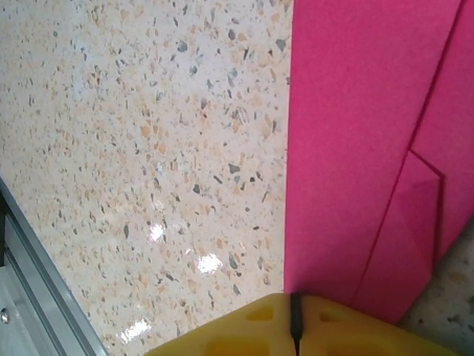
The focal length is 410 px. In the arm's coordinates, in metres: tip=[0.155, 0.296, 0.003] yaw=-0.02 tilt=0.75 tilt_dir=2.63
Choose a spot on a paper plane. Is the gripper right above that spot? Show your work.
Paper plane: at (376, 66)
Going straight down, the gripper lands at: (304, 313)
Error right in the picture ~ 0.021 m
Error up in the picture ~ 0.054 m
Picture right, in the arm's axes = (cos(yaw), sin(yaw)) = (cos(-0.02), sin(-0.02)) = (1.000, -0.020)
Picture up, in the arm's axes = (-sin(yaw), cos(yaw)) = (0.020, 1.000)
Move = error right * picture right + error up * picture up = 0.021 * (1.000, -0.020) + 0.054 * (0.020, 1.000) = (0.022, 0.054) m
New position = tip + move = (0.155, 0.296) + (0.022, 0.054) = (0.177, 0.350) m
Distance to move = sqrt(0.022**2 + 0.054**2) = 0.058 m
Lined up (within 0.02 m)? 0.058 >= 0.02, so no
